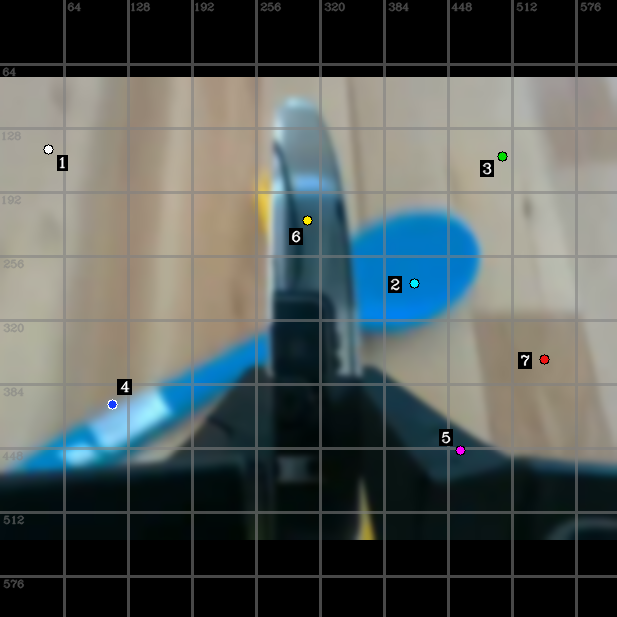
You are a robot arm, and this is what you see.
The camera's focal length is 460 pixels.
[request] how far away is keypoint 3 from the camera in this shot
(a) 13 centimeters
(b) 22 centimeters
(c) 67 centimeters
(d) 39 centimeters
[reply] (b) 22 centimeters
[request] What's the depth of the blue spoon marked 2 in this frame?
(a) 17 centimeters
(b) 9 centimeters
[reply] (a) 17 centimeters
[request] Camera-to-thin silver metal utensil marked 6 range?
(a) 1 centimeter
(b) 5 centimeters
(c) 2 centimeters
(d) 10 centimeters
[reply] (d) 10 centimeters
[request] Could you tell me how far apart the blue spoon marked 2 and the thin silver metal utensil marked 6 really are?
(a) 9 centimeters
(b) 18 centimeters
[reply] (a) 9 centimeters
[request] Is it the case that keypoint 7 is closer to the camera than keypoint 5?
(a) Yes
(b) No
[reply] (b) No
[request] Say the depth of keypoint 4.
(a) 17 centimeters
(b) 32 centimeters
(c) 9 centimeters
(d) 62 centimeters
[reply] (a) 17 centimeters
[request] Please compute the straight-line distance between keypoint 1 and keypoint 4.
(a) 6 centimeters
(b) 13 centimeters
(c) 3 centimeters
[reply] (b) 13 centimeters
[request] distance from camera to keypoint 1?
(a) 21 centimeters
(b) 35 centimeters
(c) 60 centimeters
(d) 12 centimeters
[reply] (a) 21 centimeters
